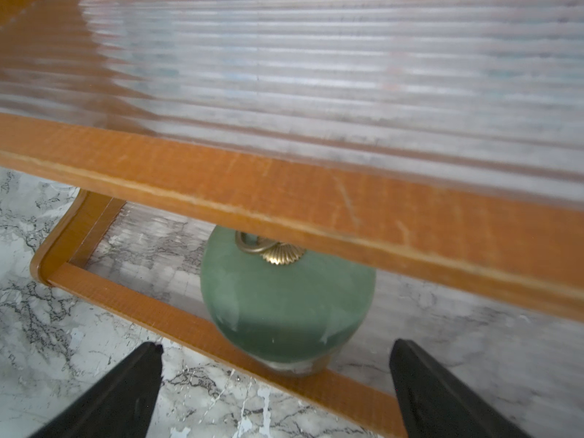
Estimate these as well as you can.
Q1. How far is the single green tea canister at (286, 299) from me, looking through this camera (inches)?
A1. 3.8 in.

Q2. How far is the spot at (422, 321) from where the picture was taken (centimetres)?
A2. 19.1 cm.

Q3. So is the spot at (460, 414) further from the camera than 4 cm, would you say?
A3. Yes.

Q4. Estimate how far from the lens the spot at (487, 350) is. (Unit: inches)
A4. 7.1 in.

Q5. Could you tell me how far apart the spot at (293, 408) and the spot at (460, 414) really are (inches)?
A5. 5.3 in.

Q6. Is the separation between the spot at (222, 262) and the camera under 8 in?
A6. Yes.

